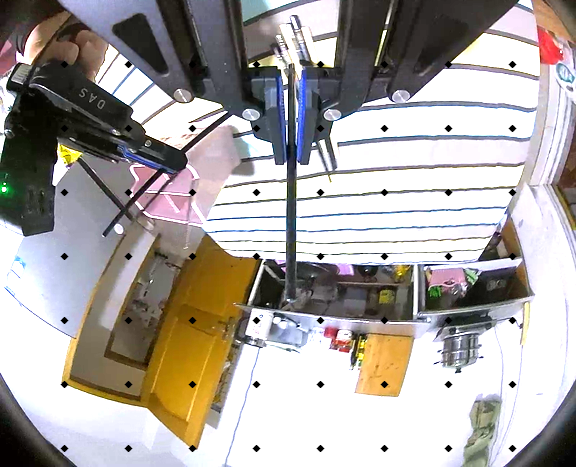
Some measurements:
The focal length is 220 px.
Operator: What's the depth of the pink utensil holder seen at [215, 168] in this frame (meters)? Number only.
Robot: 0.316
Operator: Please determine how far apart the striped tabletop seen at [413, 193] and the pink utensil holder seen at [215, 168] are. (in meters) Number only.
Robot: 0.324
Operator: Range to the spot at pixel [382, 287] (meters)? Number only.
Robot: 1.350
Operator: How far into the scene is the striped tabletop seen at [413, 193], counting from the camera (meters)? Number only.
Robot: 0.334
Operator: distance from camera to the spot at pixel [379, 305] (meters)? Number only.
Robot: 1.299
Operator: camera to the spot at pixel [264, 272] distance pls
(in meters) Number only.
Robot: 1.517
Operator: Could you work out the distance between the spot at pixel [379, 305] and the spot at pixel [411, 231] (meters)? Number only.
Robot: 1.110
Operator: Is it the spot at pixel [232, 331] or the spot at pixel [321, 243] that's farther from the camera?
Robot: spot at pixel [232, 331]
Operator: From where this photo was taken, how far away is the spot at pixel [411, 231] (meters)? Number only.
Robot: 0.410
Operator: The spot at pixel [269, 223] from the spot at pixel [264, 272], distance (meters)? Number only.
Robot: 1.086
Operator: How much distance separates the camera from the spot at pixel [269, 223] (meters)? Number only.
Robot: 0.512
